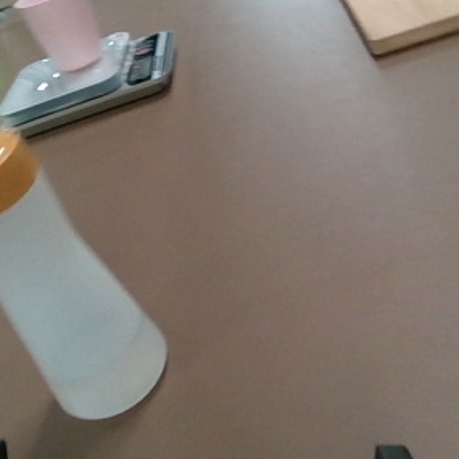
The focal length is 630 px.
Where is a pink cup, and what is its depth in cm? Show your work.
Position in the image: (57, 10)
Edge pixels: (36, 37), (94, 14)
Span in pixels = sqrt((94 - 36)^2 + (37 - 14)^2) = 62 px
True span: about 6.8 cm
Depth = focal length * true span / span in pixels = 630 * 6.8 / 62 = 69.1 cm
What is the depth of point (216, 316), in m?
0.38
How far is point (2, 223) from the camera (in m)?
0.26
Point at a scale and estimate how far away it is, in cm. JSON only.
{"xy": [45, 99], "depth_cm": 67.3}
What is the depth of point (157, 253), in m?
0.45
